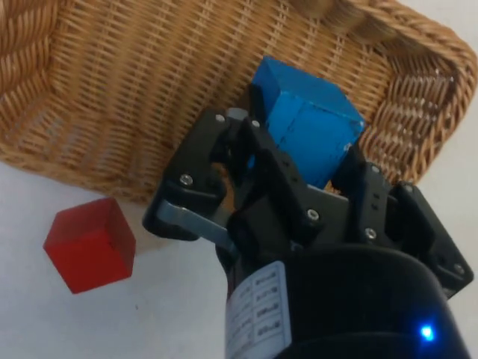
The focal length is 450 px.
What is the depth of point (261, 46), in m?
0.324
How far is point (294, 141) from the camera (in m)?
0.213
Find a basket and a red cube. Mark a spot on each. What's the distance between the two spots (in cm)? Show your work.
Basket: pixel (134, 96), depth ~ 32.9 cm
Red cube: pixel (91, 245), depth ~ 34.3 cm
Difference across the image ~ 11.5 cm
Depth difference = 34.3 - 32.9 = 1.4 cm
Distance = sqrt(difference across the image**2 + depth difference**2) = sqrt(11.5**2 + 1.4**2) = 11.6 cm
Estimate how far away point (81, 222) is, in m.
0.356
